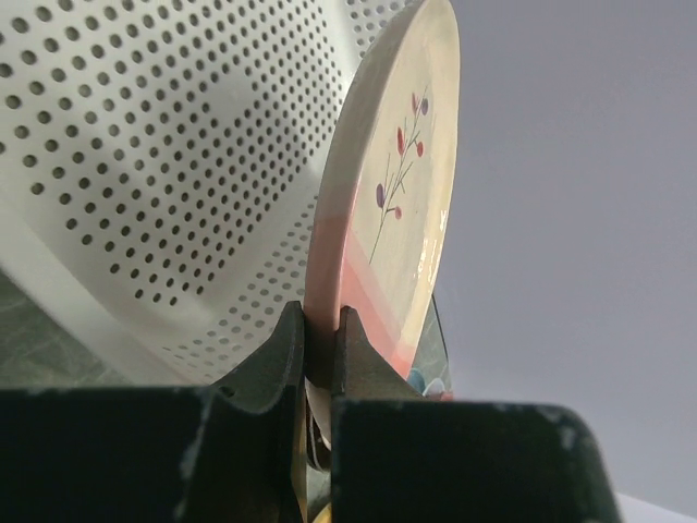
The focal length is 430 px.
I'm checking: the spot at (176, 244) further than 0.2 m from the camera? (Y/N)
Y.
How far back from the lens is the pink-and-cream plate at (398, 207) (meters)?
0.197 m.
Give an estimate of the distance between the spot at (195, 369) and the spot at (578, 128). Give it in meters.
0.417 m.
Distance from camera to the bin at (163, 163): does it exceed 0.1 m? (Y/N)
Y.
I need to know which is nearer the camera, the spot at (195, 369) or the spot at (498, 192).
The spot at (195, 369).
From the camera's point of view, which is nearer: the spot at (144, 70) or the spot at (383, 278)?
The spot at (383, 278).
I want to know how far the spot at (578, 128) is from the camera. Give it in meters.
0.424 m.
